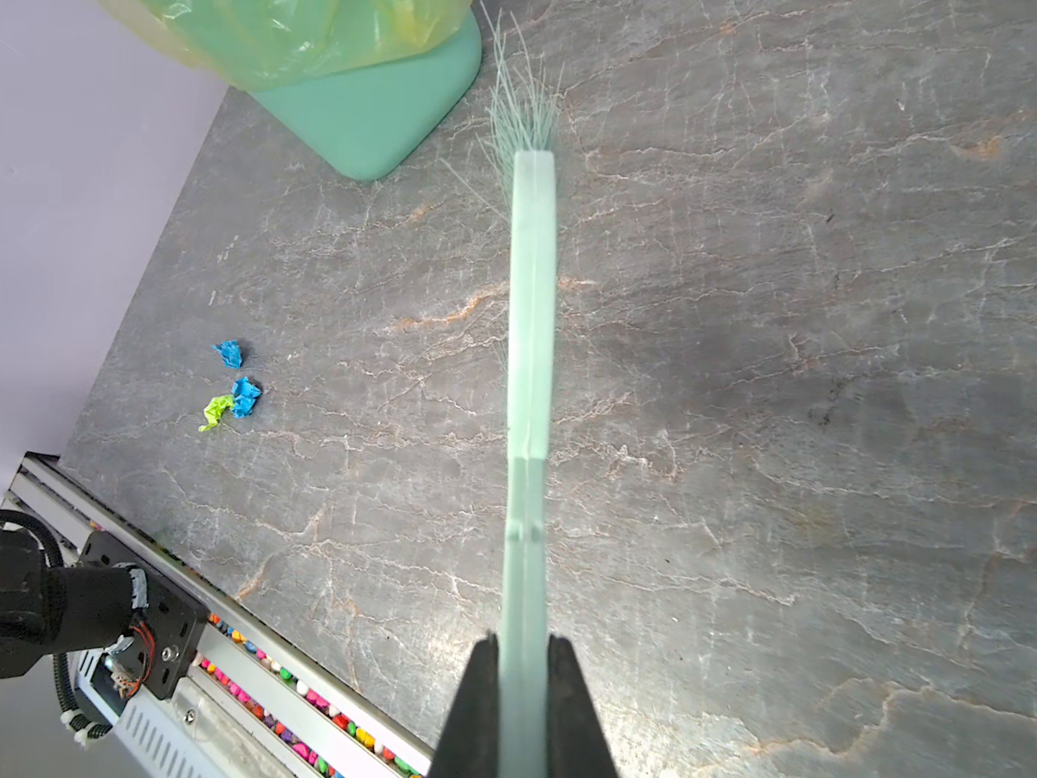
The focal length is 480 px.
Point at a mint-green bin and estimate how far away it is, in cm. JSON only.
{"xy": [378, 117], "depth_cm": 41.1}
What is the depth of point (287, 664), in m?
0.363
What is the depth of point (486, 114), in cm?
43.0
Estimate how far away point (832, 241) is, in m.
0.281
